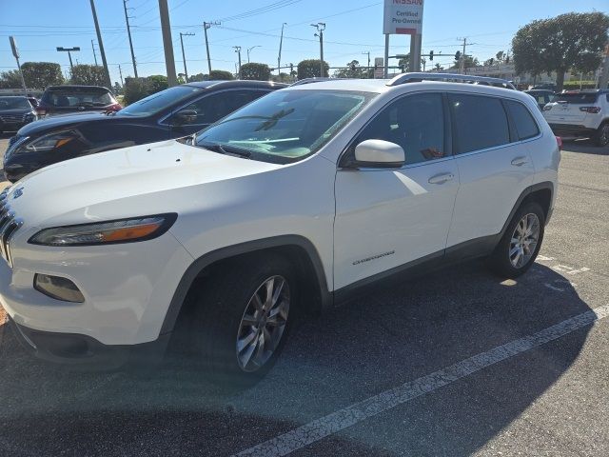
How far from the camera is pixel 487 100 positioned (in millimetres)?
3789

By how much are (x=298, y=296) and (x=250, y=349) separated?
452 mm

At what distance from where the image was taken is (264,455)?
214 cm

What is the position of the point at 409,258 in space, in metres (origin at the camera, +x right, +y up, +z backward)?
(0.74, -0.21, -3.16)

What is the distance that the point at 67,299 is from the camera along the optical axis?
2000 mm

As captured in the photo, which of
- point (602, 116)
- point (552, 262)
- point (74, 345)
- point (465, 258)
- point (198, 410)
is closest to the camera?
point (74, 345)

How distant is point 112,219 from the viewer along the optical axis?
6.52 ft

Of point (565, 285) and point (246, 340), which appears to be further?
point (565, 285)

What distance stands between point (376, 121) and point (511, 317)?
1907mm

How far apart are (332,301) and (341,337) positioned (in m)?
0.52

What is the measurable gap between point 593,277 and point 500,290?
1.06 meters

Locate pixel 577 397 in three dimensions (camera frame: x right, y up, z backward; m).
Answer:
(1.58, -0.98, -2.61)

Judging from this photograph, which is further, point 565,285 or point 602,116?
point 602,116

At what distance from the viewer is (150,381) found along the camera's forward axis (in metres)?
2.63

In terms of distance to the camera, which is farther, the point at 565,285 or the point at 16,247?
the point at 565,285

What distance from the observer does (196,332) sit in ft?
7.55

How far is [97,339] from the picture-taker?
2016 mm

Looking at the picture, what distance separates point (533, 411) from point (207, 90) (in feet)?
17.5

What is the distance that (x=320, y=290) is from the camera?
8.81ft

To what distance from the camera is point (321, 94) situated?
133 inches

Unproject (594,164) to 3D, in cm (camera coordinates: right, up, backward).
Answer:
(700, 155, -1091)

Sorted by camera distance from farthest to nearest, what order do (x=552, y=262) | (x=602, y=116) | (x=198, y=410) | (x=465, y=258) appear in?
(x=602, y=116) > (x=552, y=262) > (x=465, y=258) > (x=198, y=410)

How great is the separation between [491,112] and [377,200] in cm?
172
